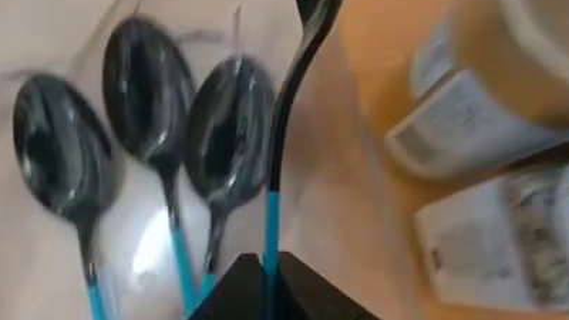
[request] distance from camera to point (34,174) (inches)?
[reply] 7.5in.
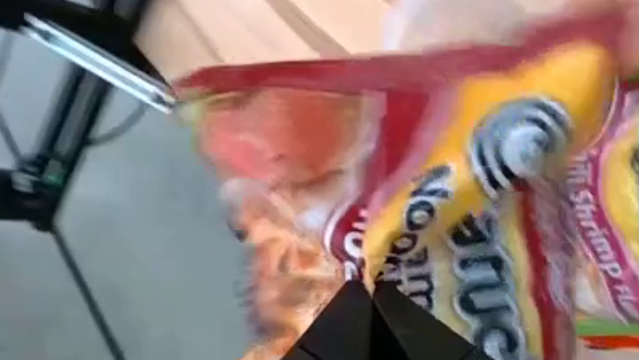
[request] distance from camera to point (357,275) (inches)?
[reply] 4.3in.
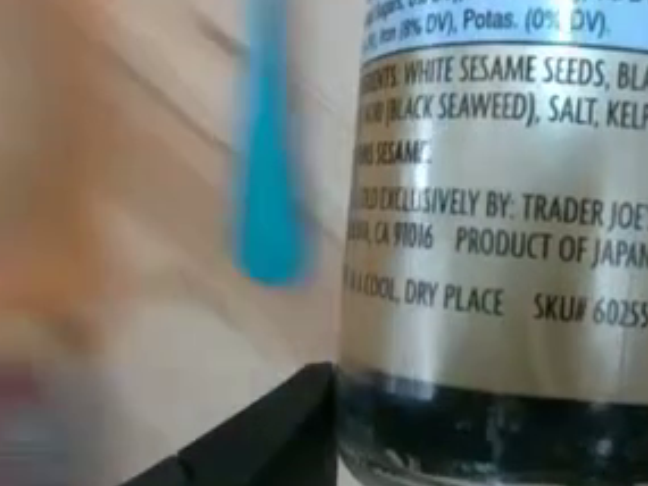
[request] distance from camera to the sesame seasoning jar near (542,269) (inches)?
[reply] 3.1in.
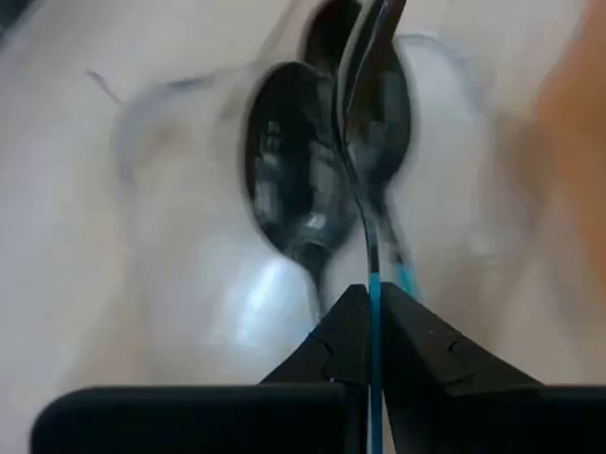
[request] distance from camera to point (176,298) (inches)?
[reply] 5.9in.
